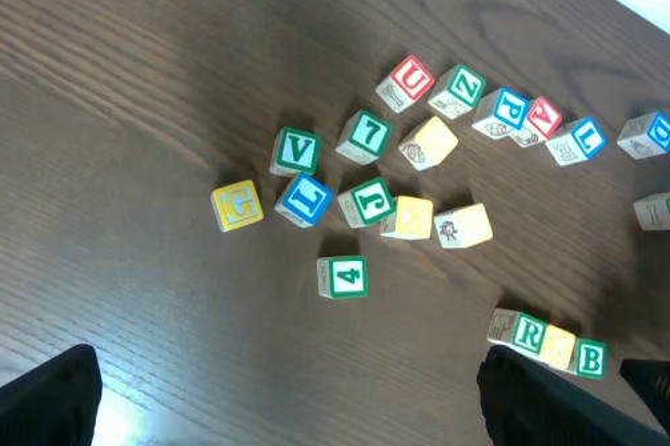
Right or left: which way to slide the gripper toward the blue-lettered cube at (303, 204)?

Right.

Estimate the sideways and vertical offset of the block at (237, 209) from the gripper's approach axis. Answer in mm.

35 millimeters left / 60 millimeters down.

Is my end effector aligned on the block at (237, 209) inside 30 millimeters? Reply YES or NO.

NO.

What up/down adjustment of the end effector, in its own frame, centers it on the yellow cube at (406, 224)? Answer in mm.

82 millimeters down.

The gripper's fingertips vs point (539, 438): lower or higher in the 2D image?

Higher.

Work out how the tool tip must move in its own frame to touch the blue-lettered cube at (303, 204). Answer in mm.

12 millimeters right / 61 millimeters down / 222 millimeters forward.

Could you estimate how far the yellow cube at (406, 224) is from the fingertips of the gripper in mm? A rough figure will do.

About 264 millimeters.

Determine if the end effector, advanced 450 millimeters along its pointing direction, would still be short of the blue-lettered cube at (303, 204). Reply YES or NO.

NO.

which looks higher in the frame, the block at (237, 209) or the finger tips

The block at (237, 209).

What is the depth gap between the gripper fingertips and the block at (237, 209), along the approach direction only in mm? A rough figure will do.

About 211 millimeters.

